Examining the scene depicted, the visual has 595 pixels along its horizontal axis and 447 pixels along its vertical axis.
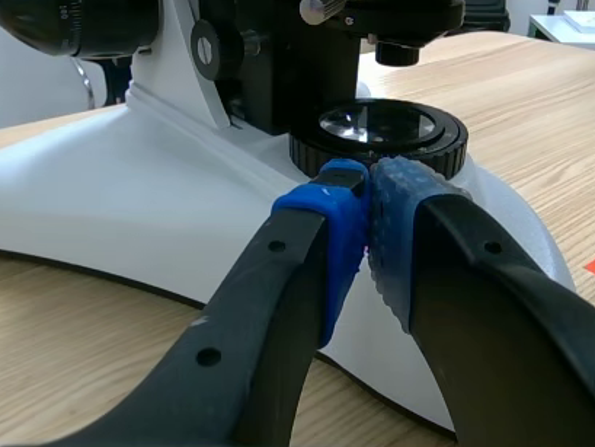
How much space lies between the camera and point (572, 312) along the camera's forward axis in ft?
0.239

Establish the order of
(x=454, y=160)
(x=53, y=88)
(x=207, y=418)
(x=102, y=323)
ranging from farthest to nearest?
(x=53, y=88), (x=102, y=323), (x=454, y=160), (x=207, y=418)

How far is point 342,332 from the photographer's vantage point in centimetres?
18.8

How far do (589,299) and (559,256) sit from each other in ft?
0.270

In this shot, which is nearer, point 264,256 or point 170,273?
point 264,256

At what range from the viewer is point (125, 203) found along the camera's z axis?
233 mm

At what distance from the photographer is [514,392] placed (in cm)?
7.8

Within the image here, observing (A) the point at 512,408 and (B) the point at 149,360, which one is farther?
(B) the point at 149,360

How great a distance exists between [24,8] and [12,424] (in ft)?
0.499

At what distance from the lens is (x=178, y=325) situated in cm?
24.2

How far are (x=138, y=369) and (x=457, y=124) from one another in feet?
0.492

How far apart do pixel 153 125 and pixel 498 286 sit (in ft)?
0.703

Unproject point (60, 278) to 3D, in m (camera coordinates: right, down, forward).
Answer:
(-0.111, 0.026, 0.273)

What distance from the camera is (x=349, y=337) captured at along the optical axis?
186 millimetres

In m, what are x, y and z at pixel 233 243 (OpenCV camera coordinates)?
(-0.023, 0.007, 0.207)

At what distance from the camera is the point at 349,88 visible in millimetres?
232

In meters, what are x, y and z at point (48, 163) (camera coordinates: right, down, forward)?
(-0.111, -0.027, 0.257)

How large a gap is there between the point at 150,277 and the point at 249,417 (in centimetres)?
18.0

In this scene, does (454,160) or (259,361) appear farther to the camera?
(454,160)

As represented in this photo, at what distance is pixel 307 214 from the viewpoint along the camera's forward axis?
0.334ft

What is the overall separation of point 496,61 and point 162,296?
1.594ft

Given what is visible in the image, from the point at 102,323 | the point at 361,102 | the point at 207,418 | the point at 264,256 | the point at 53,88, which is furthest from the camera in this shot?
the point at 53,88

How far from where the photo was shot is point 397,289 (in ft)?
0.374
